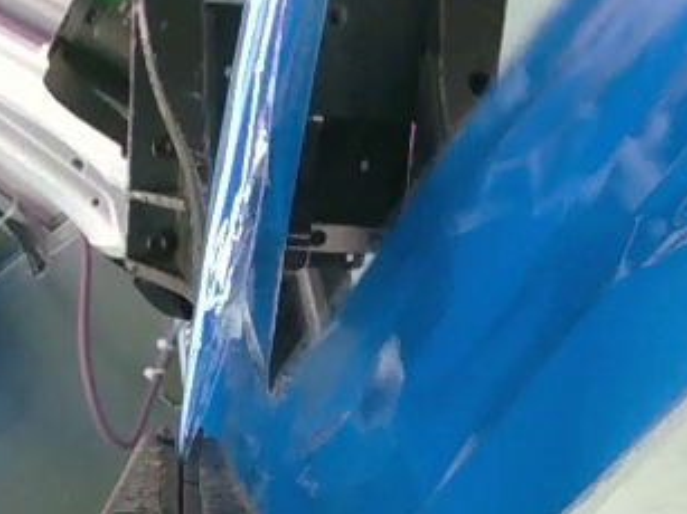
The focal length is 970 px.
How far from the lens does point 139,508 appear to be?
0.10m

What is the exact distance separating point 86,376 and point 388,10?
56.8 cm

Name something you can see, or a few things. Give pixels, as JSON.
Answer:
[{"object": "thin blue sheet", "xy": [625, 229]}]

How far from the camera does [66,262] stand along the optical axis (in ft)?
3.18

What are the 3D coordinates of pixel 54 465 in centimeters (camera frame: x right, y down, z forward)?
(-24.9, 18.0, 79.5)

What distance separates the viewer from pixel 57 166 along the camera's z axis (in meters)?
0.57

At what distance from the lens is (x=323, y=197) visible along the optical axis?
1.084 ft

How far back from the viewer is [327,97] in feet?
1.04

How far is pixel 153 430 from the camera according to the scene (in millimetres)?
749

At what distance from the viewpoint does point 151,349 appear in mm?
806

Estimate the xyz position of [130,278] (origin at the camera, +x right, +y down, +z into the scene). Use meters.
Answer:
(-0.199, 0.020, 0.883)

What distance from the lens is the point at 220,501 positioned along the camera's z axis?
108 millimetres
